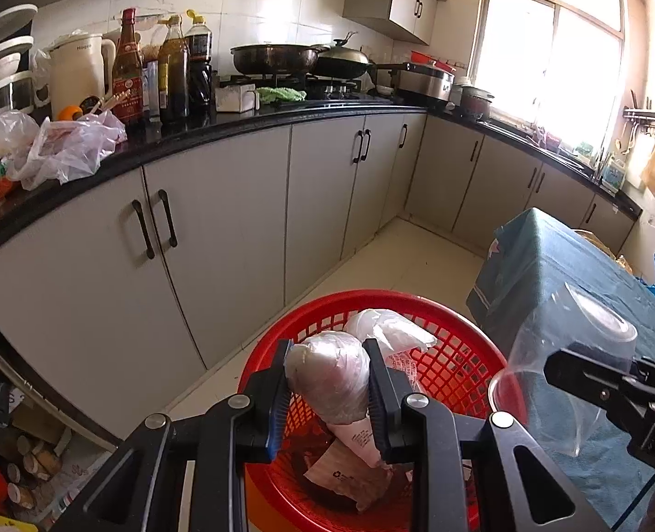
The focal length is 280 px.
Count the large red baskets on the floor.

One basket

Less than 0.8 m between the lens and the surface at (140, 190)? Format: JSON

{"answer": true}

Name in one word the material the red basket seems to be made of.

Plastic

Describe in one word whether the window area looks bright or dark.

Bright

what's the gap in depth from the surface at (351, 89) to the surface at (504, 123)
Use meters. Format: JSON

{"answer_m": 0.429}

Need depth of the crumpled white bag seen at (391, 331) from the camera. Use meters. Format: JSON

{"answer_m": 0.141}

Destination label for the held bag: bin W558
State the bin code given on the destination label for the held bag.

The bin code is W558.

Which is at less depth: the surface at (185, 110) or the surface at (315, 202)? Format: JSON

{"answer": "surface at (185, 110)"}

